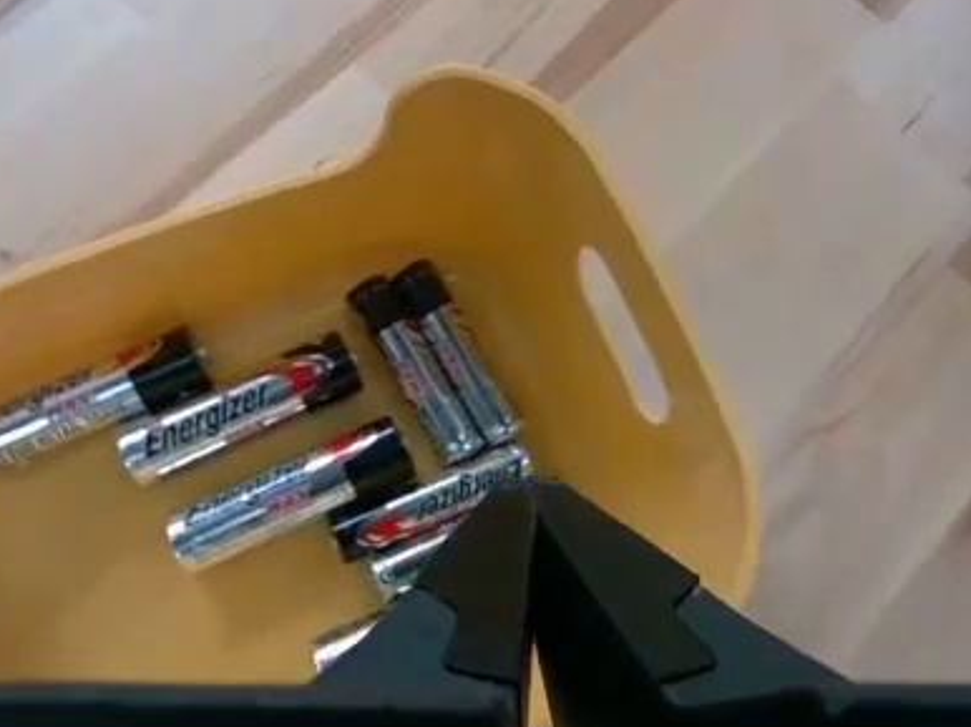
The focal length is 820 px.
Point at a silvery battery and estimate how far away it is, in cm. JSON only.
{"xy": [360, 464], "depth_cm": 16.2}
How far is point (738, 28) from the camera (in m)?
0.21
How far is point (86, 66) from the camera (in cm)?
19.2
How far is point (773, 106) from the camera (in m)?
0.20
